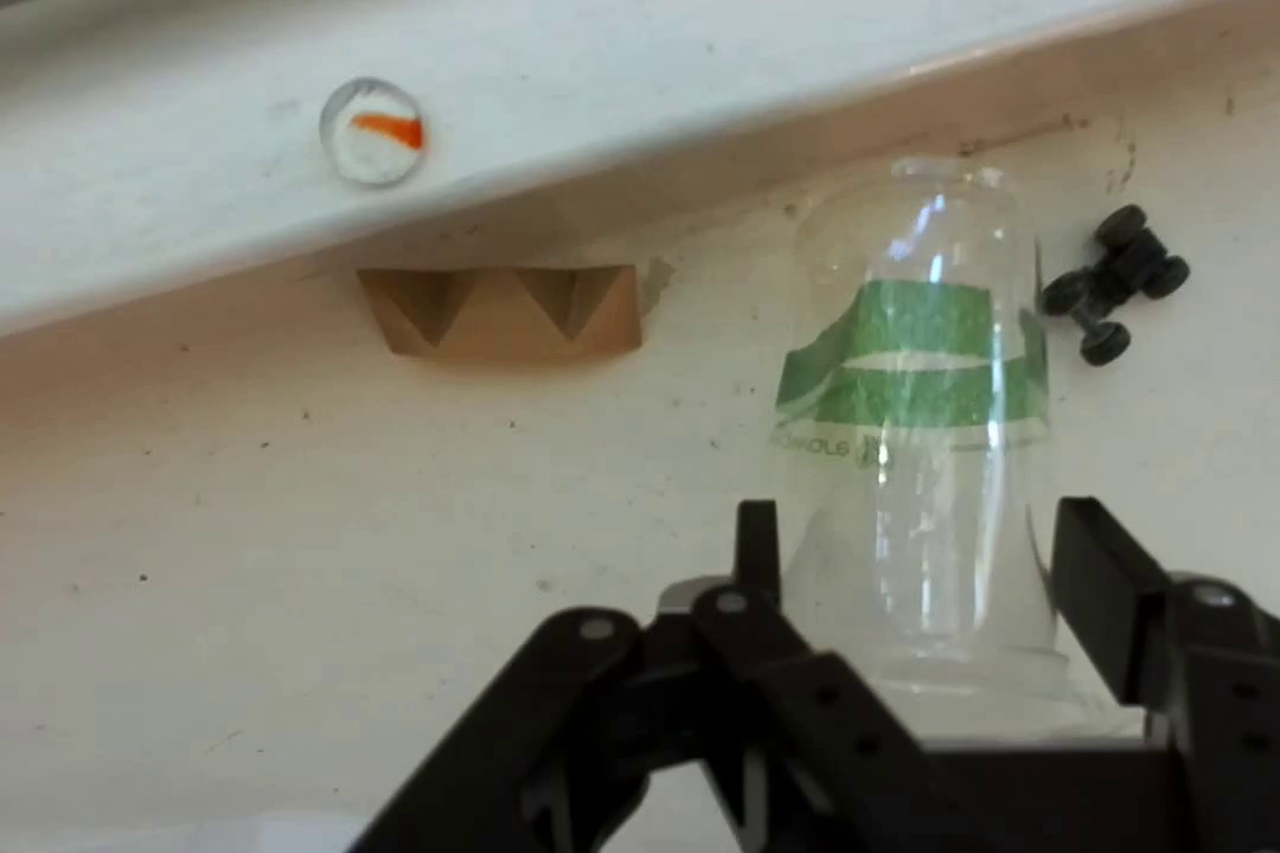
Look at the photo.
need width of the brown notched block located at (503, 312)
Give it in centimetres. The brown notched block located at (503, 312): about 2.2 cm.
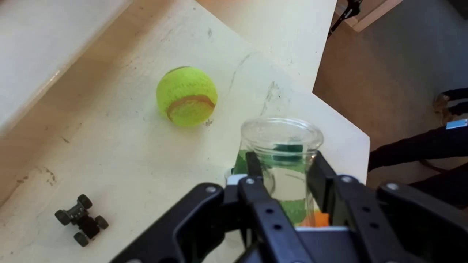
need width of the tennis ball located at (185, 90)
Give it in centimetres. The tennis ball located at (185, 90): about 5.9 cm.
